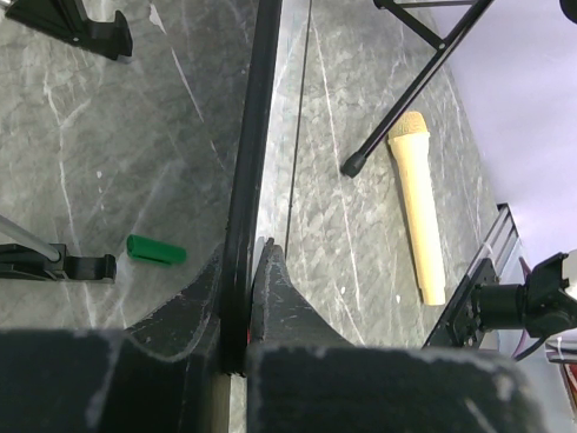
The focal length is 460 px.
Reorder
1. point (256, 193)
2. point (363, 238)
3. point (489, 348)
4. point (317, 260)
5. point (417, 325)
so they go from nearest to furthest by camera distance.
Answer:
point (256, 193)
point (317, 260)
point (363, 238)
point (417, 325)
point (489, 348)

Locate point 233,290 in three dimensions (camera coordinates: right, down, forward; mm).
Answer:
(-13, 17, 105)

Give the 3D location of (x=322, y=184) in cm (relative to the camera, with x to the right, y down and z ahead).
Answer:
(3.3, -3.3, 46.2)

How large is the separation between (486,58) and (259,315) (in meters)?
0.85

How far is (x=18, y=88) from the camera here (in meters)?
0.25

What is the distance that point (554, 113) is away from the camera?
79.3 cm

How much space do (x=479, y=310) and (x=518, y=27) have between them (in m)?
0.47

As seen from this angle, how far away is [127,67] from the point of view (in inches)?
12.29

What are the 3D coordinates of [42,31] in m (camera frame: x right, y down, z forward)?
(-0.149, -0.113, 0.266)

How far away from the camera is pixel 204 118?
35.9cm

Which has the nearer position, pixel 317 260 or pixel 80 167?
pixel 80 167

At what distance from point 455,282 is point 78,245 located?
0.54 meters

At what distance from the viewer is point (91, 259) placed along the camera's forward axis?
0.25 metres

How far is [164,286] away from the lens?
1.011 ft

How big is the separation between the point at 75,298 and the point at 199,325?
0.696ft

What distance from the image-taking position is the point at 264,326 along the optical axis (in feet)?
0.27

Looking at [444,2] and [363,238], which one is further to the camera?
[444,2]

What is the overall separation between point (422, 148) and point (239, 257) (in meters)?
0.48

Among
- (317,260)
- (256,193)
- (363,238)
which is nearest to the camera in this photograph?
(256,193)

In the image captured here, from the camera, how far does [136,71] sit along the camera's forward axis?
0.32 m

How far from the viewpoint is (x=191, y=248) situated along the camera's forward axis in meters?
0.33

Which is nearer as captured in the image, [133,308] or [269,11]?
[269,11]

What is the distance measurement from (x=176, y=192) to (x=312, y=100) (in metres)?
0.21
